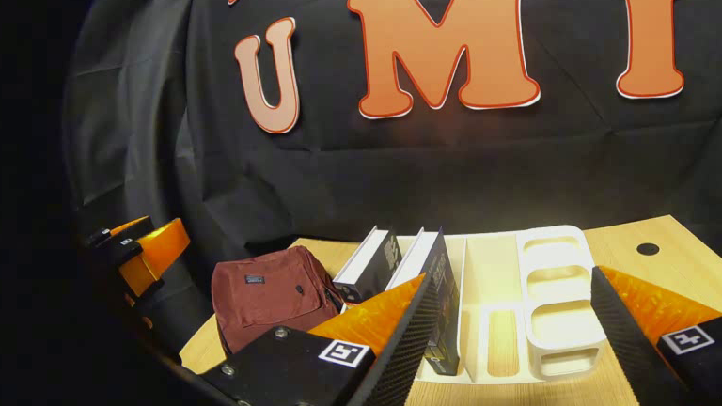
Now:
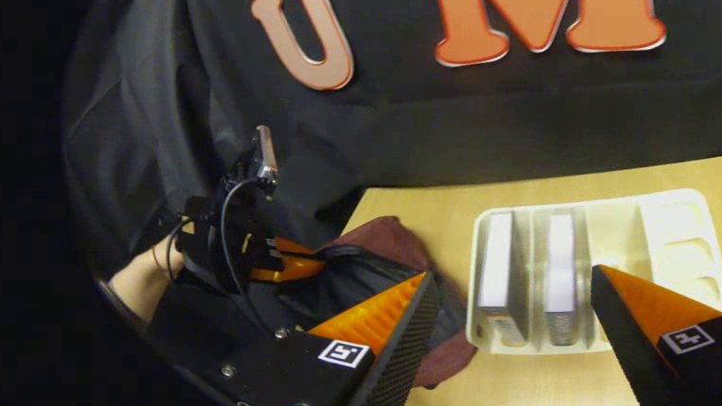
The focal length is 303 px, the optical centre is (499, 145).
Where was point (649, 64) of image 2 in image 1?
[533, 119]
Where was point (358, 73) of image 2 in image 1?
[301, 121]
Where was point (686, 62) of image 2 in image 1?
[569, 115]
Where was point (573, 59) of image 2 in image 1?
[466, 115]
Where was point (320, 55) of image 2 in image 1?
[276, 101]
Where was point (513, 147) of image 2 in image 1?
[421, 201]
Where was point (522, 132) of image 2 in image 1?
[428, 185]
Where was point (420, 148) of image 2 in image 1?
[343, 197]
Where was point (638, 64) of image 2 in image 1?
[524, 119]
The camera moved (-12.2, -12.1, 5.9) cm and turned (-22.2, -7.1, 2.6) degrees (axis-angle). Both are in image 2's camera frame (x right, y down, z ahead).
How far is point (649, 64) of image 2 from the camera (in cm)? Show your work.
In image 1: (533, 119)
Lens distortion: too large to triangulate
Depth ≈ 43.9 cm
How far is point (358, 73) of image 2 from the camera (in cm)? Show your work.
In image 1: (301, 121)
Lens distortion: too large to triangulate
Depth ≈ 51.7 cm
